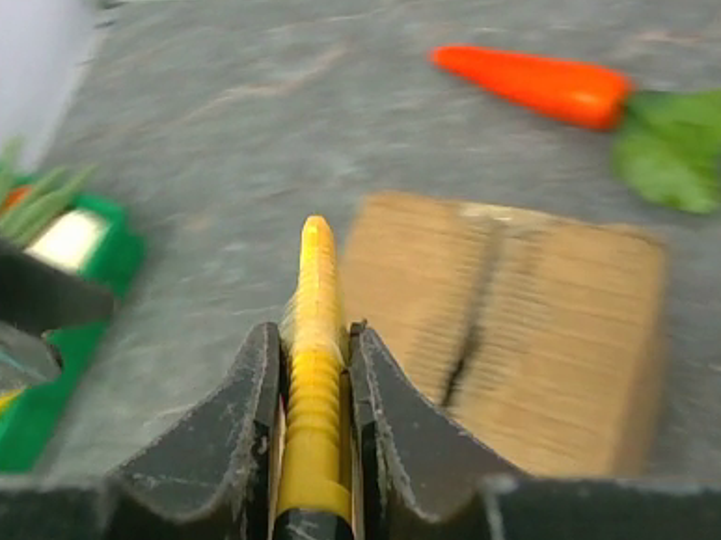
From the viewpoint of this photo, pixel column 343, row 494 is 9.6 centimeters away.
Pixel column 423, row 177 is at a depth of 59.4 centimeters.
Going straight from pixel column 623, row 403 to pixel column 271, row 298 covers 35.6 centimeters.
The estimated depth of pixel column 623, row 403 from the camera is 30.3 centimeters.
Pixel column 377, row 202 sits 38.0 centimeters from the camera.
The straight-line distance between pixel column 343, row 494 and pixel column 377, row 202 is 29.1 centimeters.
